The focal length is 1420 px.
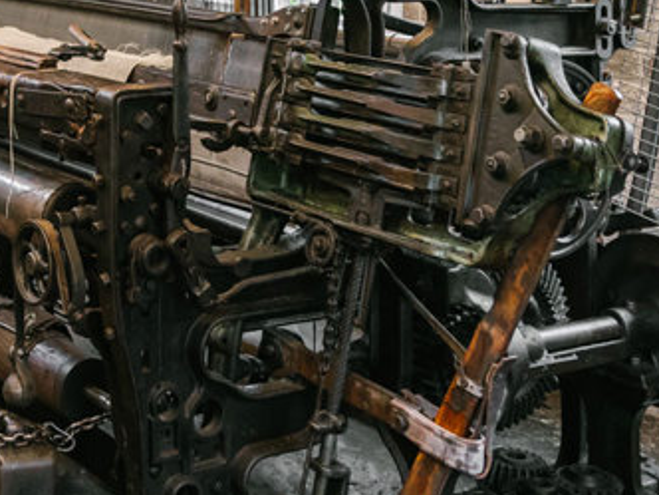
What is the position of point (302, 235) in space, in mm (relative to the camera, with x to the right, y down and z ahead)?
(-61, -27, 3227)

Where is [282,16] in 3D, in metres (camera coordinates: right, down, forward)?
(-0.11, -0.52, 3.19)

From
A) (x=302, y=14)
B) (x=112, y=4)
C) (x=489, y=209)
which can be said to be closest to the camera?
(x=489, y=209)

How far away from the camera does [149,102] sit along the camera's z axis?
9.10ft

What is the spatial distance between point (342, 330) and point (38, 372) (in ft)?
2.80

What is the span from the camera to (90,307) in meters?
2.86

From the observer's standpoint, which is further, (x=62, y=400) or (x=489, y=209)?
(x=62, y=400)

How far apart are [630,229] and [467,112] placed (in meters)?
0.98

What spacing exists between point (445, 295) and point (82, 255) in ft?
2.71

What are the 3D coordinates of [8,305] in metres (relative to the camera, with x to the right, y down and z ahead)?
(-0.87, 0.16, 3.81)

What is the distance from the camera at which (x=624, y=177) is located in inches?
107

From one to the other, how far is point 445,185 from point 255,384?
2.55ft

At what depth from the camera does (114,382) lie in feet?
9.50

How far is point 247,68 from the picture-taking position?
3.26m

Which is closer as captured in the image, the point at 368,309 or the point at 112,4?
the point at 368,309

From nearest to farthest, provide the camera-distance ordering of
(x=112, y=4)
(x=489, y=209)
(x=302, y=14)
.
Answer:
1. (x=489, y=209)
2. (x=302, y=14)
3. (x=112, y=4)

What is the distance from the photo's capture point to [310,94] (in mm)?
2883

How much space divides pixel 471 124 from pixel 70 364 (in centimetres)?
117

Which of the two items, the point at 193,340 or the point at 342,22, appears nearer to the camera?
the point at 193,340

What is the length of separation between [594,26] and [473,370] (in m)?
1.03

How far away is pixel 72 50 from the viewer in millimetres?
3436

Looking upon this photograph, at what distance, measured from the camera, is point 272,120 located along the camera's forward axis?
2958 mm

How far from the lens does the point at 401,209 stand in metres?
2.78
